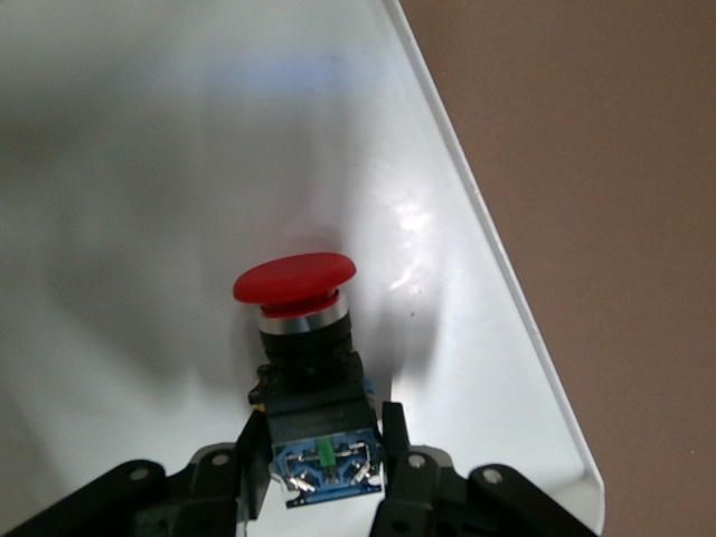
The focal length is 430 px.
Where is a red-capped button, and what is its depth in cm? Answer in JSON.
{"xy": [292, 285], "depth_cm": 13.4}
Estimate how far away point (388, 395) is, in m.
0.170
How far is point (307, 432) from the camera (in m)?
0.134
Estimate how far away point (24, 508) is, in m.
0.164
